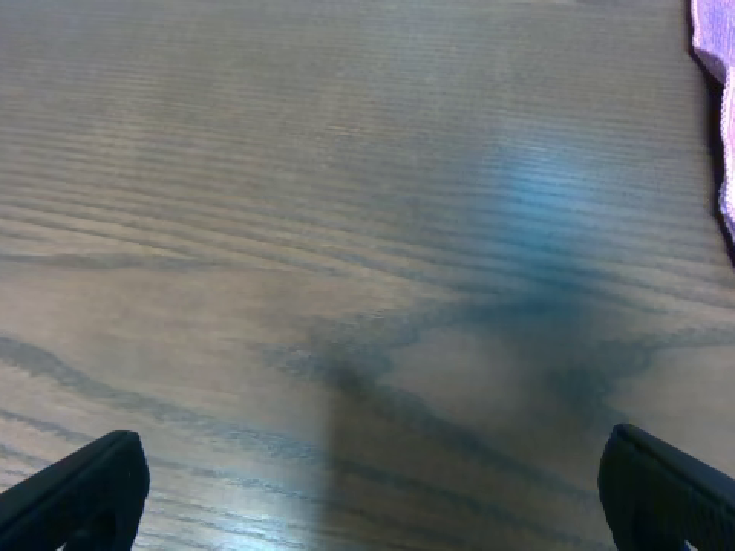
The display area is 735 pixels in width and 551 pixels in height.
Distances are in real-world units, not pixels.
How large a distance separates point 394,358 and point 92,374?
0.128 meters

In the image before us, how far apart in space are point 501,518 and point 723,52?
24.8 centimetres

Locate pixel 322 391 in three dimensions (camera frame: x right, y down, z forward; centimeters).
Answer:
(-1.8, 4.6, 19.9)

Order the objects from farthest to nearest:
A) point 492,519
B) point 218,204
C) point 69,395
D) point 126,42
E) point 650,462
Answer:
1. point 126,42
2. point 218,204
3. point 69,395
4. point 492,519
5. point 650,462

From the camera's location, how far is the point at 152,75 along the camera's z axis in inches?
10.83

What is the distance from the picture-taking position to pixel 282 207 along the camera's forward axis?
0.234 m

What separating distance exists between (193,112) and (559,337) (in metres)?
0.212

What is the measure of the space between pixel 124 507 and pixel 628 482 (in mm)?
87

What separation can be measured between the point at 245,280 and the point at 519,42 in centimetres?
19.0

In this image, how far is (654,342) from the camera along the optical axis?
19.6cm

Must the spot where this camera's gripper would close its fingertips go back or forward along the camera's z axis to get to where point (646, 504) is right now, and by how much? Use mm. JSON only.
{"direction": "back", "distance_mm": 23}

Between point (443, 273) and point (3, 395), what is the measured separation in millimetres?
195

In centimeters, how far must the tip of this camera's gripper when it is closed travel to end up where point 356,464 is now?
9.9

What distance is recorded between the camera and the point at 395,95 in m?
0.256

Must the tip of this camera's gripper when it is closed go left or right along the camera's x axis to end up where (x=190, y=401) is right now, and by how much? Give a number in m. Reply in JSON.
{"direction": "left", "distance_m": 0.070}

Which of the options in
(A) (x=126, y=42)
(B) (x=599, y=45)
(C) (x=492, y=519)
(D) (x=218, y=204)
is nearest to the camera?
(C) (x=492, y=519)

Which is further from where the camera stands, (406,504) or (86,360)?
(86,360)

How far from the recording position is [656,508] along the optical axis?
0.230 feet

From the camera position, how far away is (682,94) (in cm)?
24.2

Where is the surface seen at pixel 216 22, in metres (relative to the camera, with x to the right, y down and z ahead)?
(-0.088, -0.148, 0.288)

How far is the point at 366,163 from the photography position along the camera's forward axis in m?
0.240

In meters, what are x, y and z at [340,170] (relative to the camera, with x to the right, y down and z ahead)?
(-0.013, -0.050, 0.240)

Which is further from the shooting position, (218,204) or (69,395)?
(218,204)

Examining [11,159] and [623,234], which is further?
[11,159]

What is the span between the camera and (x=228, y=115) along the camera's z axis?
10.19 inches

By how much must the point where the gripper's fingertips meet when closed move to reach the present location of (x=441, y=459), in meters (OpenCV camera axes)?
(0.029, 0.035, 0.090)

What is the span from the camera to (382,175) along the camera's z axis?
237 millimetres
